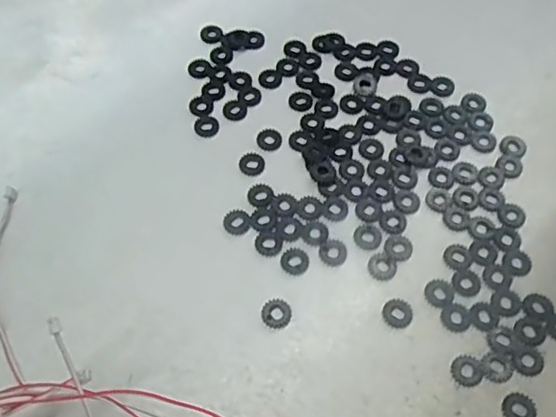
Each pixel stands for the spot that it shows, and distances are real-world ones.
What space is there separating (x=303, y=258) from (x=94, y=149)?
10.2 cm

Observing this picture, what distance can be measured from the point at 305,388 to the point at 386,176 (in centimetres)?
9.3

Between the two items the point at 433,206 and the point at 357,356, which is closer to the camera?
the point at 357,356

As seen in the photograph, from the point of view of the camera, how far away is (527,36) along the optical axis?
28.2cm

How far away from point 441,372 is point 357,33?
160 millimetres

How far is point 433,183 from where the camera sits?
241 mm

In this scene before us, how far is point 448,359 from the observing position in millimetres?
207

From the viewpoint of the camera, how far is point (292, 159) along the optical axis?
246mm

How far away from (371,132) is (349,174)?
24 mm

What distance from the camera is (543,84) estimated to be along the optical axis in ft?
0.862

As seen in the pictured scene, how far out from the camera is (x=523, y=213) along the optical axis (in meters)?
0.233

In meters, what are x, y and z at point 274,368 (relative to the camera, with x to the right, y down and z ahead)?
(-0.001, 0.056, 0.206)

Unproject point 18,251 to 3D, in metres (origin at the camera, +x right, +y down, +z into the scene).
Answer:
(-0.100, 0.017, 0.228)

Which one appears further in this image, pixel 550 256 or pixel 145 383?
pixel 550 256

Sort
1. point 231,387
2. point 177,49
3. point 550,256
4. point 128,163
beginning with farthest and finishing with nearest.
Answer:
point 177,49 > point 128,163 > point 550,256 > point 231,387

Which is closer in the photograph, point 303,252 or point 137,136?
point 303,252

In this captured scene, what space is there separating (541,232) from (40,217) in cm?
19.8

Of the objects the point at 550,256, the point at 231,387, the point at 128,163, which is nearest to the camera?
the point at 231,387

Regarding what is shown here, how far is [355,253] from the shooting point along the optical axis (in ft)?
0.742

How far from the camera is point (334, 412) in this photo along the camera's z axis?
0.652 ft

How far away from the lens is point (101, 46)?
11.02 inches

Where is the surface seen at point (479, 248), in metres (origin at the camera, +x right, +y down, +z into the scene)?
(0.078, 0.015, 0.226)

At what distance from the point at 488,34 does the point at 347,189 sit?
0.379ft
